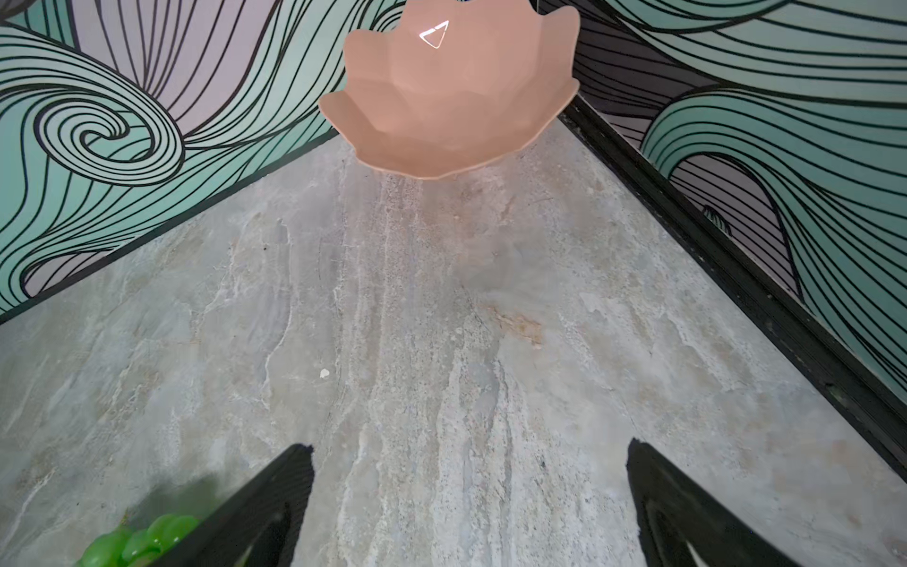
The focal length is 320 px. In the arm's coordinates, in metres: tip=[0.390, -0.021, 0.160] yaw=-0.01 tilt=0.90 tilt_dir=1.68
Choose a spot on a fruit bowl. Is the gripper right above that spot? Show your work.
Fruit bowl: pixel (461, 83)
Where the gripper would land: (494, 444)
Gap right in the image ~ -0.025 m
Gap up in the image ~ 0.366 m
Image right, in the arm's axes = (cos(yaw), sin(yaw)) = (cos(-0.01), sin(-0.01)) = (1.000, -0.010)
Image up, in the arm's axes = (-sin(yaw), cos(yaw)) = (0.010, 1.000)
Move = gap right * image right + gap up * image up = -0.025 * (1.000, -0.010) + 0.366 * (0.010, 1.000) = (-0.021, 0.366) m
Target = tip + move = (0.390, -0.021) + (-0.021, 0.366) = (0.369, 0.345) m
Length of the move = sqrt((-0.021)**2 + 0.366**2) = 0.367 m
Lined up (within 0.02 m)? 0.367 >= 0.02, so no
